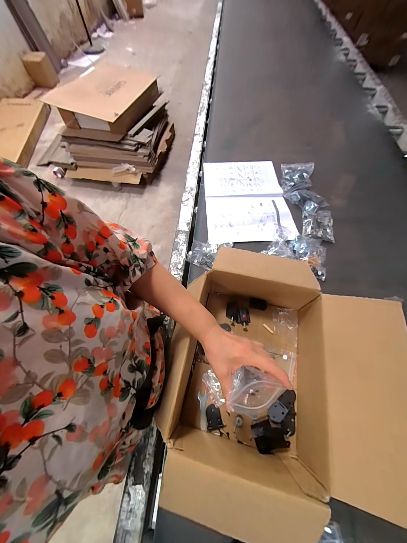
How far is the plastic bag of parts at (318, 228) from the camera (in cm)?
63.1
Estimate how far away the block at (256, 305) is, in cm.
49.6
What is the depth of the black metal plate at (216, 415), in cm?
38.7
